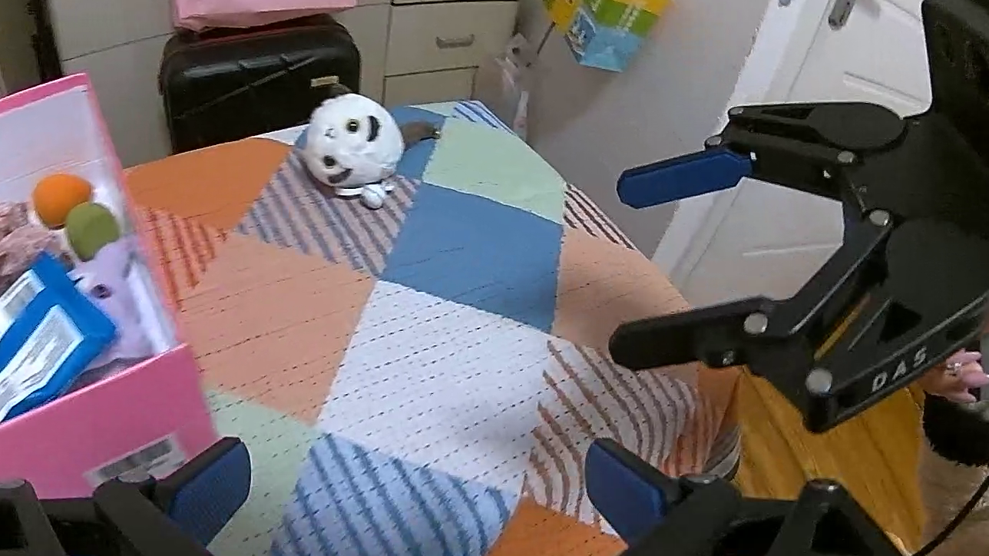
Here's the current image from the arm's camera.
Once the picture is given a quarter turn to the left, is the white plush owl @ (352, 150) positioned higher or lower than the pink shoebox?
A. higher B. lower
A.
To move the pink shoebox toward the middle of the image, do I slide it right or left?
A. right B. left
A.
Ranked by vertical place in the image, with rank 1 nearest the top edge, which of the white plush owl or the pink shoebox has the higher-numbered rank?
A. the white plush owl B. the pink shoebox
B.
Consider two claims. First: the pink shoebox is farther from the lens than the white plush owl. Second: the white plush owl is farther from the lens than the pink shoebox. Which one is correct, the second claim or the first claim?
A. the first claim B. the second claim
B.
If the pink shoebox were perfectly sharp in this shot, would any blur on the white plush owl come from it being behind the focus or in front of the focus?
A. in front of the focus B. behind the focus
B.
